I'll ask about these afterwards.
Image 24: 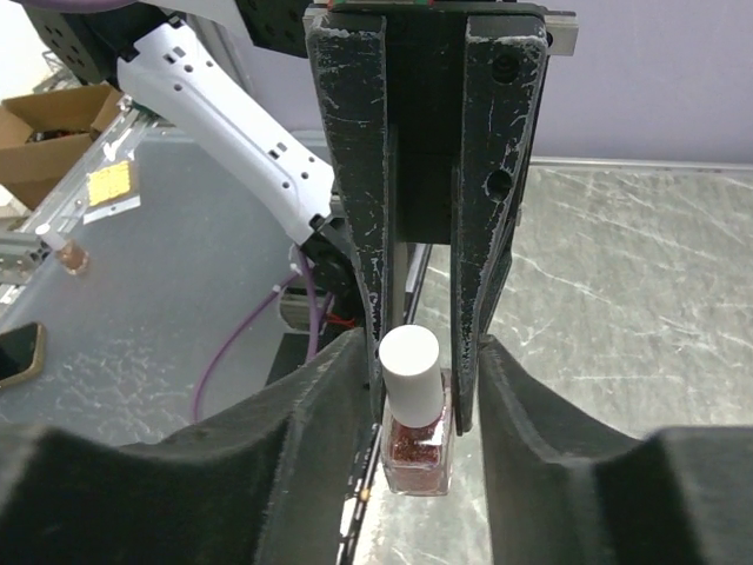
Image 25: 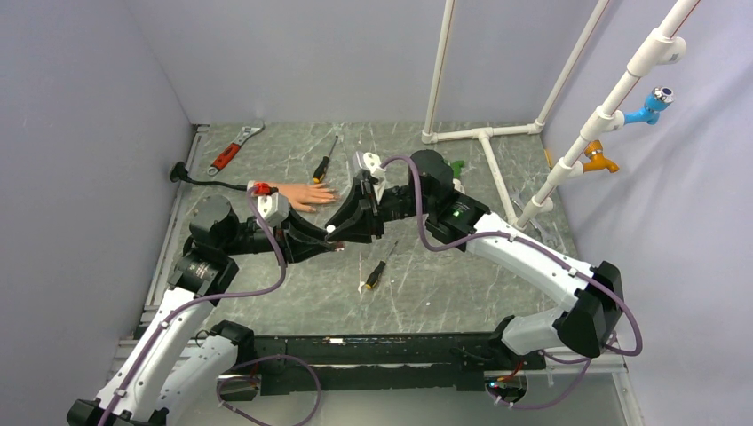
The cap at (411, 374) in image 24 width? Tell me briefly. To fit around the cap at (411, 374) in image 24, the fingers should spread 1.5 centimetres.
